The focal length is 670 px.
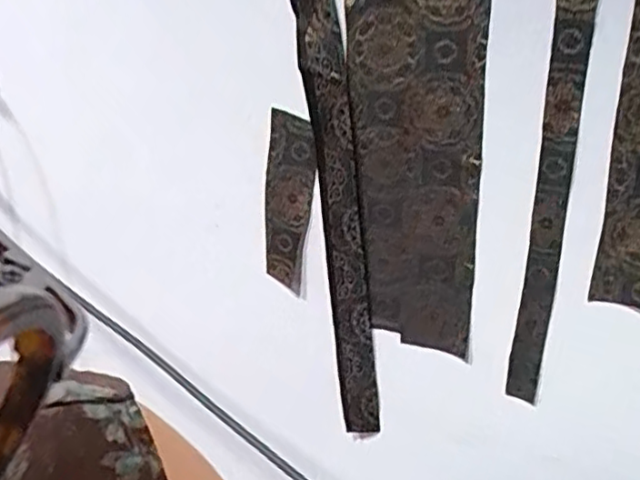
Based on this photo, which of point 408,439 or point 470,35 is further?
point 408,439

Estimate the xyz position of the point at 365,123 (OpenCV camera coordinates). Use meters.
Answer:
(0.039, -0.102, 0.586)

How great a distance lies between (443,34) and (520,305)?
24.1 cm

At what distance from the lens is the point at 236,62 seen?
2.069ft

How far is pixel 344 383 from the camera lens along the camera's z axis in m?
0.689

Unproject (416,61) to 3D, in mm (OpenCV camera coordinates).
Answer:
(79, -145, 547)

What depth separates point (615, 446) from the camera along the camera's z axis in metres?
0.598

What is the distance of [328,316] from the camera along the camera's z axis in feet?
2.168

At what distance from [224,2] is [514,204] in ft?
1.053

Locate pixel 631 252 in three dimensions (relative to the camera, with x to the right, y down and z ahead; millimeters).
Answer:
(242, 10, 523)

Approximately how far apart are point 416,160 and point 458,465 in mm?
320

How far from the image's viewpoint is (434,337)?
632mm

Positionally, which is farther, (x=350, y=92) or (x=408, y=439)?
(x=408, y=439)

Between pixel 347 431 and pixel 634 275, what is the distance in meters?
0.330

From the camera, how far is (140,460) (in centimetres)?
22.8

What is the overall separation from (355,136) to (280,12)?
0.124 metres

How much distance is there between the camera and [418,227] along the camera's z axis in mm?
599

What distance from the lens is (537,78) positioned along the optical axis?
0.544 m

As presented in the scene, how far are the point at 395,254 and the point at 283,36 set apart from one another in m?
0.217

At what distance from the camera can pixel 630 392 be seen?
0.576 metres

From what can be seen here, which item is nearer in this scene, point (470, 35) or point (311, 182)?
point (470, 35)

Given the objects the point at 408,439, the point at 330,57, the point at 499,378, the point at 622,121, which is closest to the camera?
the point at 622,121

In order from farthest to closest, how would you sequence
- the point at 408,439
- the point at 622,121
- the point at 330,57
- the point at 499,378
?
1. the point at 408,439
2. the point at 499,378
3. the point at 330,57
4. the point at 622,121
